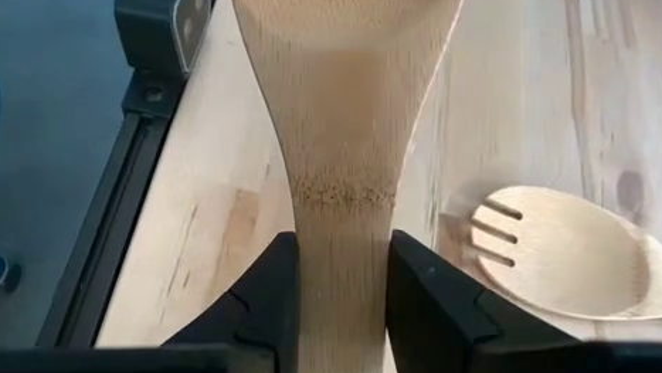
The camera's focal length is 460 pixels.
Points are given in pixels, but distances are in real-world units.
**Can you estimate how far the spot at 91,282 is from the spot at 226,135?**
9.0 cm

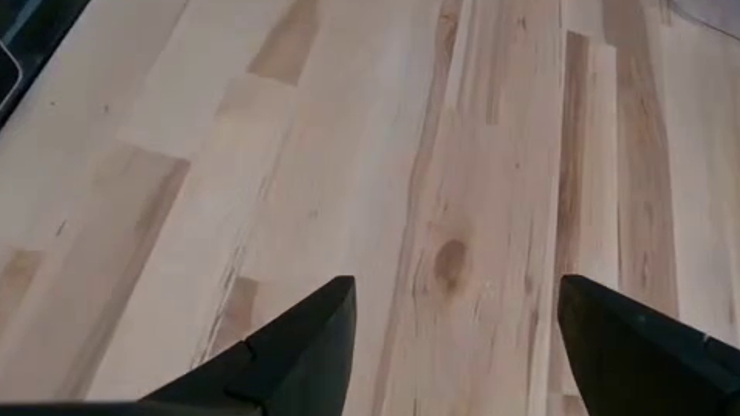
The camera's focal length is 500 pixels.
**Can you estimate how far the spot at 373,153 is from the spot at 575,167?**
14.1 cm

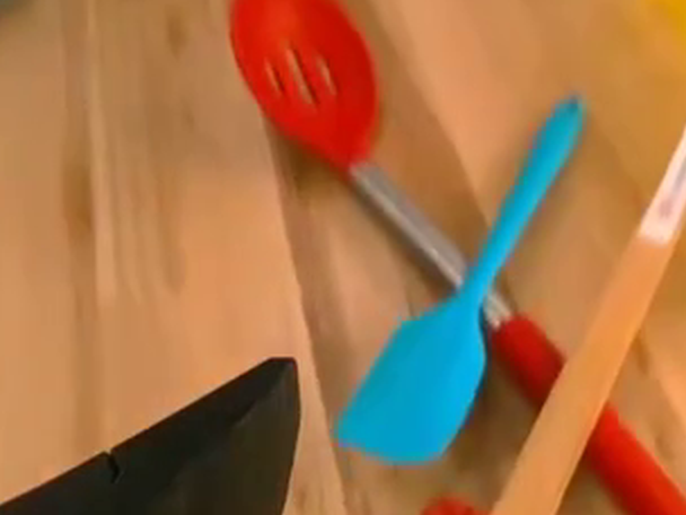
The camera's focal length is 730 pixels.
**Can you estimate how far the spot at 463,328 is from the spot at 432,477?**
5.9 cm

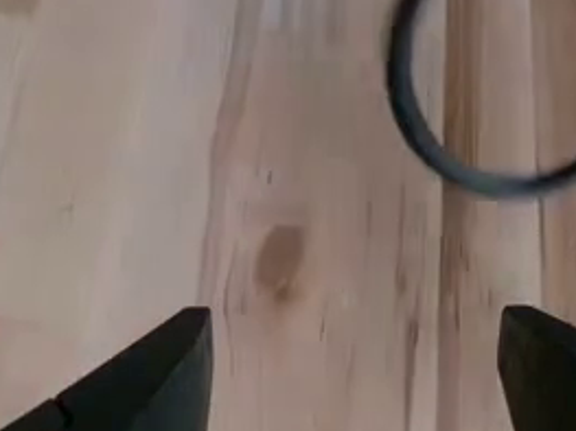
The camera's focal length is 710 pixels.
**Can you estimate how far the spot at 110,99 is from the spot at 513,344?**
22.8 cm

